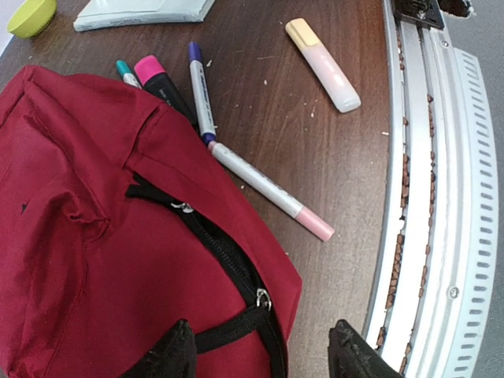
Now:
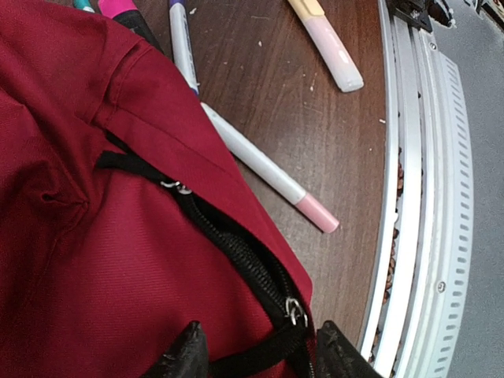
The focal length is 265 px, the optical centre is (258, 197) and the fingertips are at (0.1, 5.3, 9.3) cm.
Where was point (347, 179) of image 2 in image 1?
[346, 192]
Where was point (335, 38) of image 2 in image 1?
[330, 63]
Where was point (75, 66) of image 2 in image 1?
[113, 126]
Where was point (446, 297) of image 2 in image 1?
[462, 303]
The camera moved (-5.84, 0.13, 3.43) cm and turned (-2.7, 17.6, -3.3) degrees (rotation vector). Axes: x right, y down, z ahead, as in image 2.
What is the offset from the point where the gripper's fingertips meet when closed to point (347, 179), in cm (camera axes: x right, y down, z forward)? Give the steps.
Same point in image 1: (346, 192)
Lens distortion: small
Without the rotation = (346, 192) rotated by (2.7, -17.6, 3.3) degrees = (262, 183)
Parallax in x = 262 - 347 = -85 px
Pixels from centre = 262 - 258 = 4 px
Depth = (focal length · move right - pixels from centre · move ahead) / parallax = (265 · (-5.84) - 4 · 3.43) / (-85) = (-1547.6 - 13.72) / (-85) = -1561.32 / (-85) = 18.4 cm
Right of the camera ≈ 6.4 cm
Down from the camera ≈ -1.3 cm
Offset = (right, down, depth) - fingertips = (6.4, -1.3, 18.4) - (0.1, 5.3, 9.3) = (6.3, -6.6, 9.1) cm
Would closing now pinch that exact spot? no
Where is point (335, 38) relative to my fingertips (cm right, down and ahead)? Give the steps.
Same point in image 1: (330, 63)
Lens distortion: large, but it mostly cancels out here
Without the rotation = (330, 63) rotated by (2.7, -17.6, 3.3) degrees = (255, 55)
Parallax in x = 255 - 335 = -80 px
Pixels from centre = 255 - 258 = -3 px
Depth = (focal length · move right - pixels from centre · move ahead) / parallax = (265 · (-5.84) - (-3) · 3.43) / (-80) = (-1547.6 - (-10.29)) / (-80) = -1537.31 / (-80) = 19.2 cm
Right of the camera ≈ 6.5 cm
Down from the camera ≈ -13.5 cm
Offset = (right, down, depth) - fingertips = (6.5, -13.5, 19.2) - (0.1, 5.3, 9.3) = (6.4, -18.8, 9.9) cm
Would closing now pinch that exact spot? no
